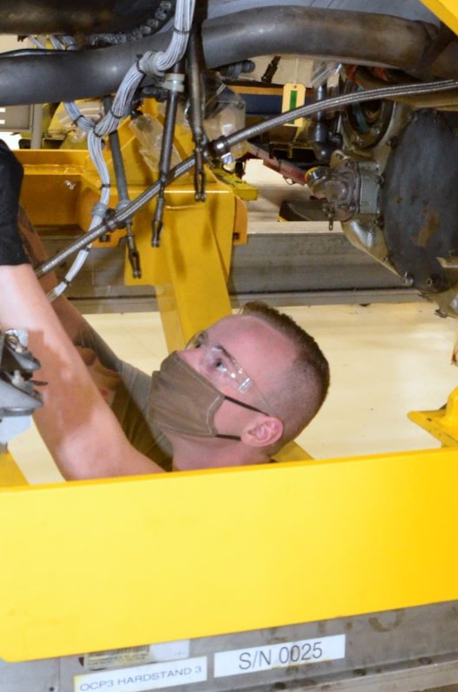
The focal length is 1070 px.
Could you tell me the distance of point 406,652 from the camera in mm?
1365

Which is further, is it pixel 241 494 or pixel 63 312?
pixel 63 312

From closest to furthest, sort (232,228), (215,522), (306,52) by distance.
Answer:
(215,522), (306,52), (232,228)

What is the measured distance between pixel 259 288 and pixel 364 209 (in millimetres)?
1484

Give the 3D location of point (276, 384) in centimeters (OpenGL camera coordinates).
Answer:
(7, -5, -152)

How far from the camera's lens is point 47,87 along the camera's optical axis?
140 cm

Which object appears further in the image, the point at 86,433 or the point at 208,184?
the point at 208,184

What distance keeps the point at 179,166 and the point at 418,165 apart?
0.65 metres

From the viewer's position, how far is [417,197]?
202 centimetres

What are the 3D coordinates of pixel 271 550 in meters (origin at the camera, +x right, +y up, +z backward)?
(0.05, -0.23, -1.20)

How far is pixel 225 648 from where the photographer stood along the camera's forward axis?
1.24 meters

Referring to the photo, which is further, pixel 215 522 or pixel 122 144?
pixel 122 144

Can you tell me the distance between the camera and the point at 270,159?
293 cm

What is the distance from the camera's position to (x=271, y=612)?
48.2 inches

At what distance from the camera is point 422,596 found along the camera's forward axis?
1.29m

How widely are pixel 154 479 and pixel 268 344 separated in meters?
0.45

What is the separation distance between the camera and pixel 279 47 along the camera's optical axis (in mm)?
1371

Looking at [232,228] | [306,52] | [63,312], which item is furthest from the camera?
[232,228]

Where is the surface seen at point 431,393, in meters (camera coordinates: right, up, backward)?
(0.72, -0.17, -3.89)

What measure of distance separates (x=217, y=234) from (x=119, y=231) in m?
0.30

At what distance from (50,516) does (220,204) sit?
1529mm

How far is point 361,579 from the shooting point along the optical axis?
1254 mm

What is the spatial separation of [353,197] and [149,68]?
0.94 metres
